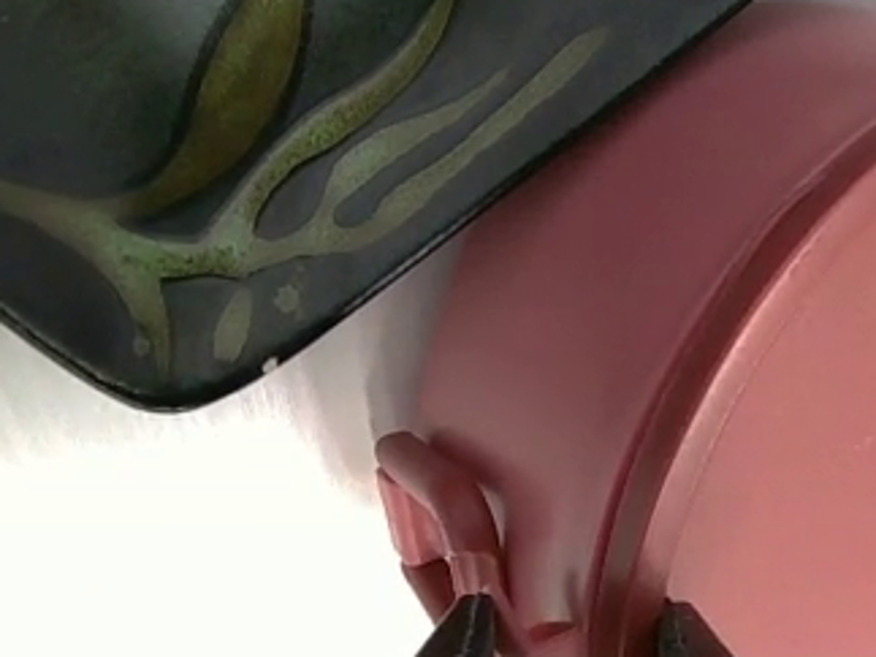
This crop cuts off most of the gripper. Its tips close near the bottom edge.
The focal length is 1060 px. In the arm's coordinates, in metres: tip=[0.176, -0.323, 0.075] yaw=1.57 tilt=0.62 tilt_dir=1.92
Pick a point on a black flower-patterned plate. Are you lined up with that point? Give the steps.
Black flower-patterned plate: at (169, 85)
Where the gripper would land, going straight down: (584, 627)
Offset right in the picture ≈ -0.027 m
Offset up in the picture ≈ 0.066 m
Picture right, in the arm's axes = (cos(yaw), sin(yaw)) = (cos(1.57), sin(1.57)) = (0.001, 1.000)
Picture up, in the arm's axes = (-sin(yaw), cos(yaw)) = (-1.000, 0.001)
Move = offset right * picture right + offset up * picture up = -0.027 * (0.001, 1.000) + 0.066 * (-1.000, 0.001) = (-0.066, -0.027) m
Target = tip + move = (0.176, -0.323) + (-0.066, -0.027) = (0.110, -0.350) m
Distance to move = sqrt((-0.066)^2 + (-0.027)^2) = 0.071 m
Lined up (within 0.02 m)? 0.071 >= 0.02, so no
